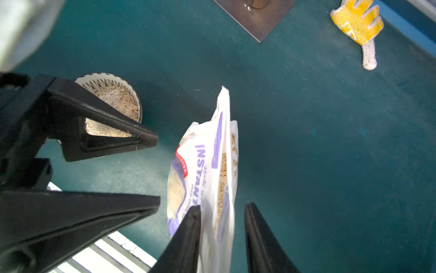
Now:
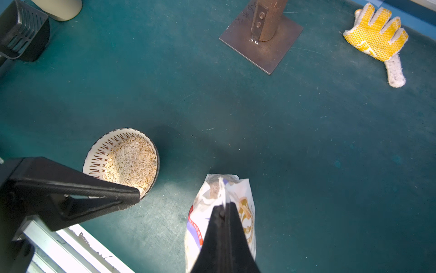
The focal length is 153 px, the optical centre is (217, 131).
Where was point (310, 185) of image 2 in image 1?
[288, 150]
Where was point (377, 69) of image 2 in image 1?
[355, 52]
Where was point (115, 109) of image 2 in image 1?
[92, 58]
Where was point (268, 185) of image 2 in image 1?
[251, 148]
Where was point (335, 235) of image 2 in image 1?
[305, 194]
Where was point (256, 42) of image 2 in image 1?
[249, 8]
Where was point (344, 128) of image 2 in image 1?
[322, 101]
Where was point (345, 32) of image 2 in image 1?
[332, 11]
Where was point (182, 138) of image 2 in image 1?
[167, 96]
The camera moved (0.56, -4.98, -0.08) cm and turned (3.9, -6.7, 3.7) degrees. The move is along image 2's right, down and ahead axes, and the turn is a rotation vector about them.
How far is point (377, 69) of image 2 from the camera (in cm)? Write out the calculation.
Same point in image 1: (355, 52)
Lens distortion: small, but non-square pixels can throw off triangulation
Depth by eye ≈ 34.7 cm
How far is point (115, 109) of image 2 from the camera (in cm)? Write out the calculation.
Same point in image 1: (92, 58)
Lens distortion: small, but non-square pixels can throw off triangulation
Depth by eye ≈ 31.8 cm
